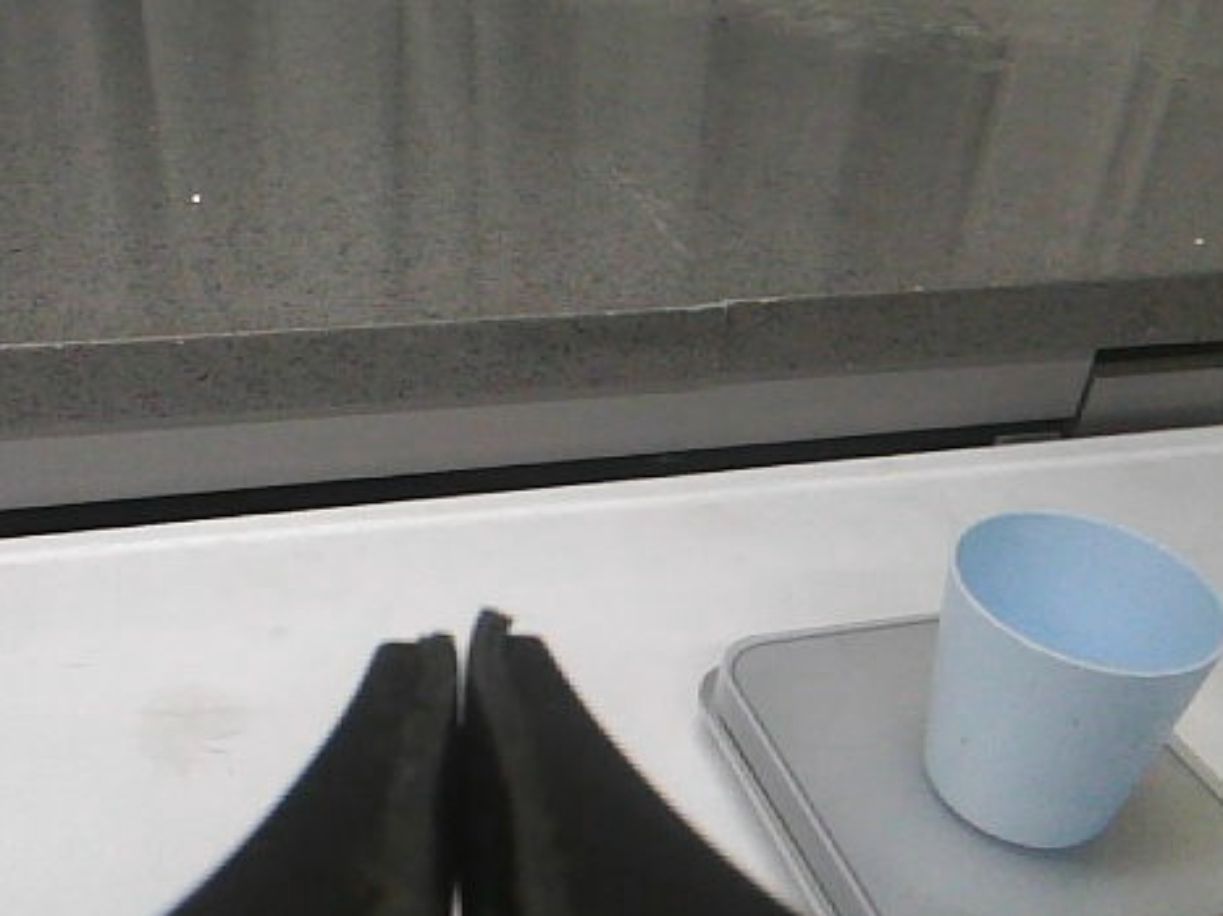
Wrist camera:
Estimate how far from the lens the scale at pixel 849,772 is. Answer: 42.0 cm.
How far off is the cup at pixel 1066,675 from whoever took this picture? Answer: It's about 34.8 cm away.
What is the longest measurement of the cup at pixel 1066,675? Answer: 10.0 cm or so.
